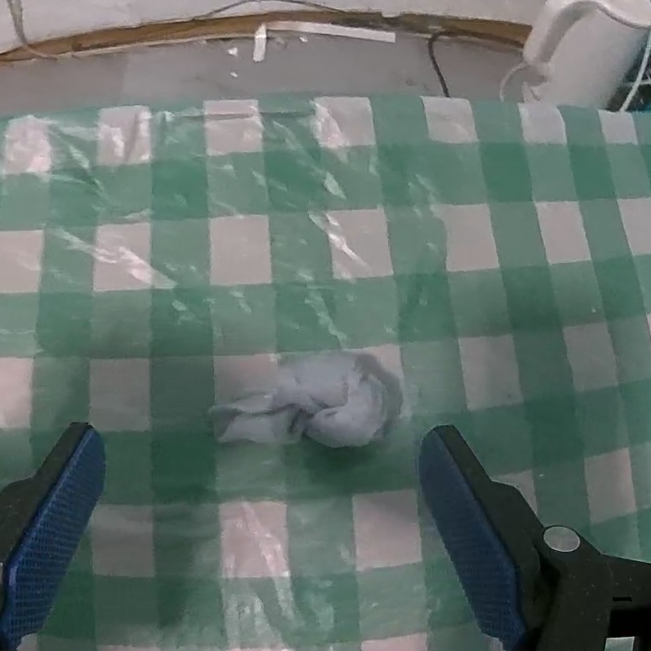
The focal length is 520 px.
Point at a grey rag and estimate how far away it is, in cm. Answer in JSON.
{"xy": [336, 399], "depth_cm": 20.2}
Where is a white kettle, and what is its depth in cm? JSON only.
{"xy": [588, 34], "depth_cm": 51.5}
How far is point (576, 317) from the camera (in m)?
0.23
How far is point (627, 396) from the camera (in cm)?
21.9
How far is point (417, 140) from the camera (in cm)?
25.6
